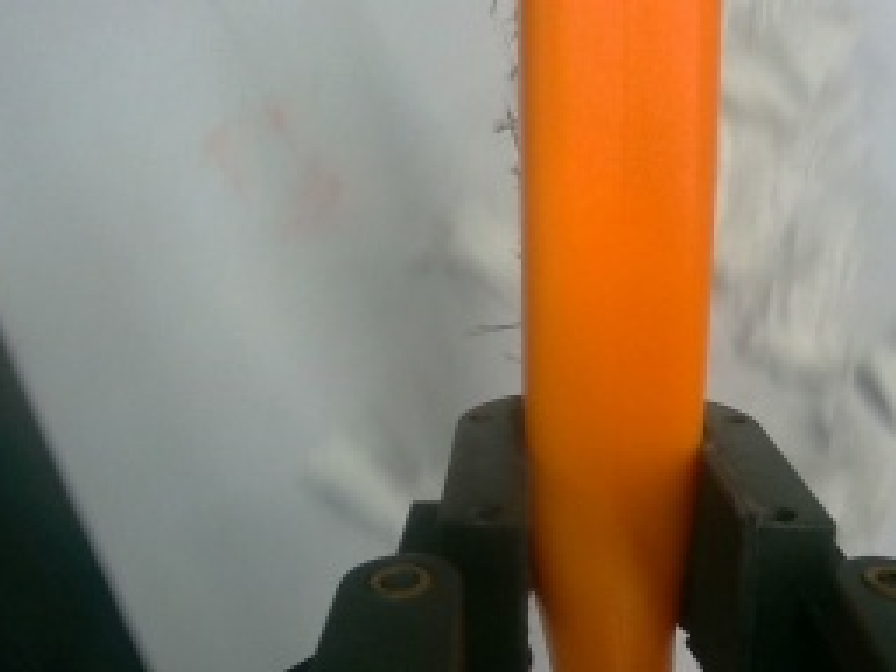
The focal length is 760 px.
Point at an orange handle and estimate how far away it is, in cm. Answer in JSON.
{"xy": [621, 61], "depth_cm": 7.9}
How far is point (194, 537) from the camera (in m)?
0.224
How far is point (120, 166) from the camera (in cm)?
24.6
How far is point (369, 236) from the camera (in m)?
0.241
